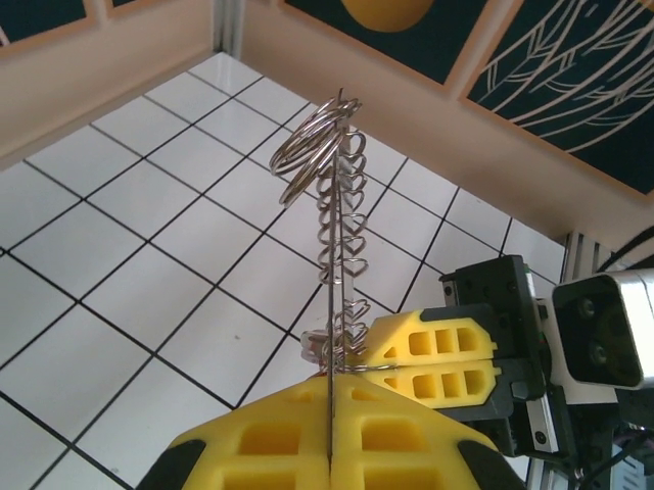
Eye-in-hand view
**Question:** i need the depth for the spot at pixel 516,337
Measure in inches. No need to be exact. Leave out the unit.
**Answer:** 8

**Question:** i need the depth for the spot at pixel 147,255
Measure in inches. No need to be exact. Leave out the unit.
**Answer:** 19

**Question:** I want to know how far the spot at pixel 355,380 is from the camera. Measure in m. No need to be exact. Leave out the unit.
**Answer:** 0.09

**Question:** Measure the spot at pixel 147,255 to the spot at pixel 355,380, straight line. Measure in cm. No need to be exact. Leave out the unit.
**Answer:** 44

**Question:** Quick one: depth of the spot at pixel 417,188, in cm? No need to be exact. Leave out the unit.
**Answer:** 66

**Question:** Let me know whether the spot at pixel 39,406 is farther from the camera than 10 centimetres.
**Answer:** yep

